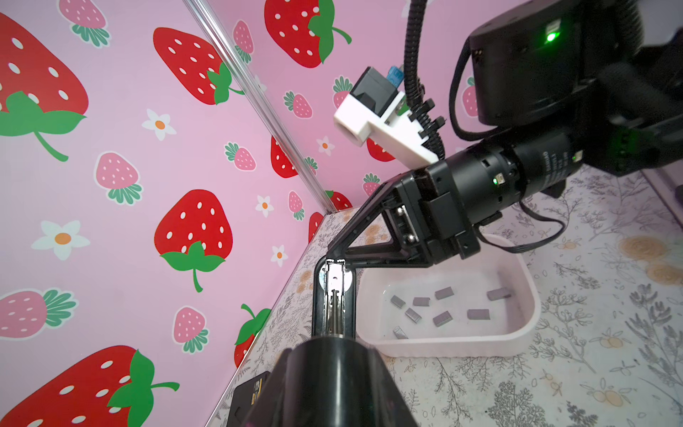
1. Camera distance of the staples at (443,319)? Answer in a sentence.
In this image, the depth of the staples at (443,319) is roughly 37.6 centimetres.
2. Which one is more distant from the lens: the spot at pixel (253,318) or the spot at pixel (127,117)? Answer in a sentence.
Between the spot at pixel (127,117) and the spot at pixel (253,318), the one that lies farther from the camera is the spot at pixel (253,318).
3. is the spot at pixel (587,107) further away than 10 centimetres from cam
yes
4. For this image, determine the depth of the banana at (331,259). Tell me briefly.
I can't see the banana here.
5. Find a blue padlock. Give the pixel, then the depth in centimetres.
I can't tell, because I don't see any blue padlock.
